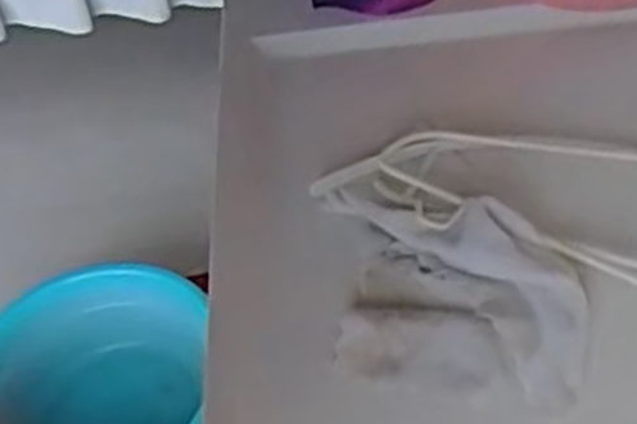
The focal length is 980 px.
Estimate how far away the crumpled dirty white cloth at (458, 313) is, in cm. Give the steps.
Endpoints: (341, 321), (590, 323)
Physical size ≈ 12.8 cm
Size in pixels = sqrt((590 - 341)^2 + (323 - 321)^2) = 249 px
Depth = focal length * physical size / size in pixels = 980 * 12.8 / 249 = 50.4 cm
